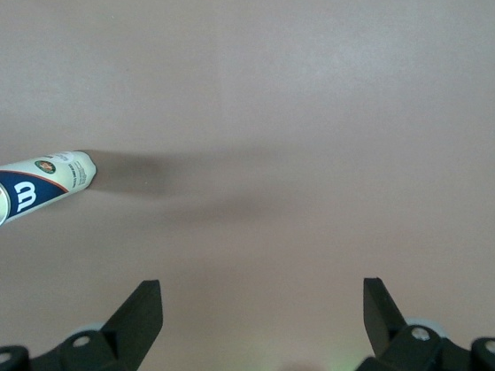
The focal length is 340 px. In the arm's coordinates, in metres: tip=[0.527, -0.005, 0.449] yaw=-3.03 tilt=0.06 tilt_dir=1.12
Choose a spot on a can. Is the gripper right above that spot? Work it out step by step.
Can: pixel (34, 182)
Going straight down, the gripper lands at: (284, 151)
Gap right in the picture ≈ -0.339 m
Gap up in the picture ≈ -0.017 m
Picture right, in the arm's axes = (cos(yaw), sin(yaw)) = (cos(-3.03), sin(-3.03)) = (-0.994, -0.111)
Picture up, in the arm's axes = (-sin(yaw), cos(yaw)) = (0.111, -0.994)
Move = gap right * picture right + gap up * picture up = -0.339 * (-0.994, -0.111) + (-0.017) * (0.111, -0.994) = (0.335, 0.055) m
Goal = tip + move = (0.527, -0.005) + (0.335, 0.055) = (0.862, 0.050) m
Length of the move = sqrt(0.335^2 + 0.055^2) = 0.339 m
Lined up (within 0.02 m)? 0.339 >= 0.02, so no
